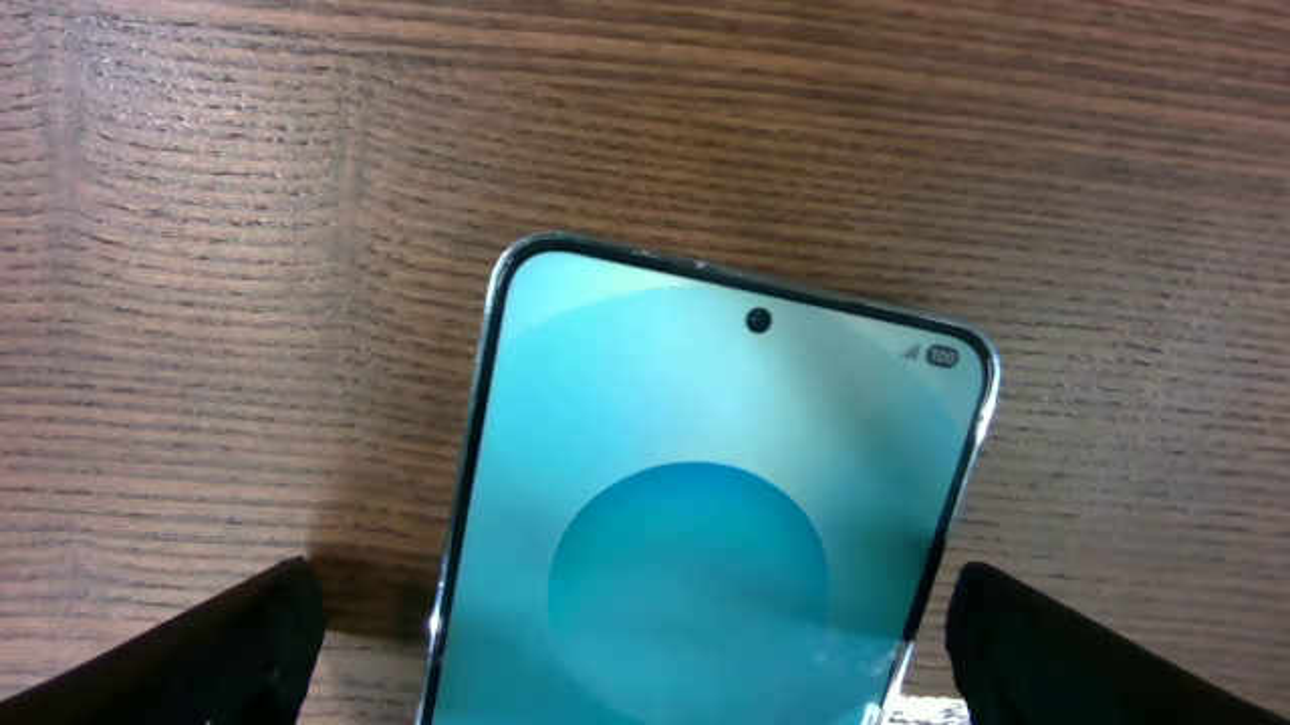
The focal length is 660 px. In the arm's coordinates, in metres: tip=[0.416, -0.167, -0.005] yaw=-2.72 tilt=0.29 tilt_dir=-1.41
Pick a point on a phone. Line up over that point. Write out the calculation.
Phone: pixel (728, 423)
Where the gripper would land: (638, 595)
Gap right in the image ≈ 0.012 m
Gap up in the image ≈ 0.025 m
Image right, in the arm's axes = (cos(yaw), sin(yaw)) = (cos(-2.72), sin(-2.72)) = (-0.912, -0.409)
Image up, in the arm's axes = (-sin(yaw), cos(yaw)) = (0.409, -0.912)
Move = gap right * image right + gap up * image up = 0.012 * (-0.912, -0.409) + 0.025 * (0.409, -0.912) = (-0.001, -0.028) m
New position = tip + move = (0.416, -0.167) + (-0.001, -0.028) = (0.415, -0.195) m
Distance to move = sqrt((-0.001)^2 + (-0.028)^2) = 0.028 m
Lined up to begin with (within 0.02 m)? 0.028 >= 0.02, so no
